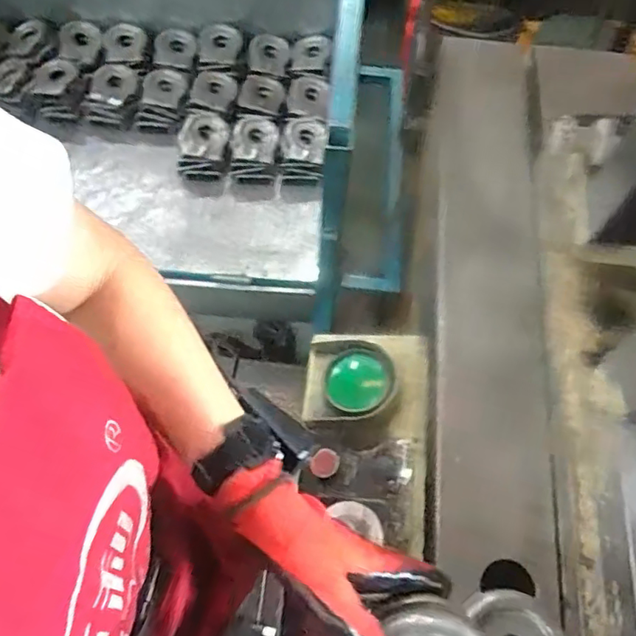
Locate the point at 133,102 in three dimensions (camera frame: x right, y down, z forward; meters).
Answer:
(-0.393, -0.459, 1.202)

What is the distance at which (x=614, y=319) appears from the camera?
577 millimetres

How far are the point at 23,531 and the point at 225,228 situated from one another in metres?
0.982

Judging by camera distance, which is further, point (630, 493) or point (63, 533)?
point (630, 493)

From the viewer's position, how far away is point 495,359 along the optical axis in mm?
618

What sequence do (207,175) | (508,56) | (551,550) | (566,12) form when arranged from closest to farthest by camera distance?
1. (551,550)
2. (508,56)
3. (207,175)
4. (566,12)

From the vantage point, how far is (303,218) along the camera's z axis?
47.03 inches

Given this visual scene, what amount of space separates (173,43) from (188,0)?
4.16 inches

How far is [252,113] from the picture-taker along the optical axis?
1.187m

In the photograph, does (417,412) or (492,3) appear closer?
(417,412)

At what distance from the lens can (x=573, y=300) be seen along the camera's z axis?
0.611 meters

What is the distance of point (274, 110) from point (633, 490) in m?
1.038

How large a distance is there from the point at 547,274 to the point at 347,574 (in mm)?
416

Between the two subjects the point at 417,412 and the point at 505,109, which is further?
the point at 505,109

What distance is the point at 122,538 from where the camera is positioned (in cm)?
28.3

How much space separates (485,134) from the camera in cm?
88.8

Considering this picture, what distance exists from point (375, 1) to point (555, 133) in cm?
165.0

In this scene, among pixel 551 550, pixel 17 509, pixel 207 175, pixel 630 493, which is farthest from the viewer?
pixel 207 175

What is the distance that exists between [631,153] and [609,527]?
1.111ft

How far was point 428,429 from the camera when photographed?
1.937ft

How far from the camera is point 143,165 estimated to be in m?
1.190

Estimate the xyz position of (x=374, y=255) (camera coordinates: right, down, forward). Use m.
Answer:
(0.161, -0.178, 1.618)

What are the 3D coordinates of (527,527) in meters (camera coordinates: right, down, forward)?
(0.199, 0.199, 0.536)
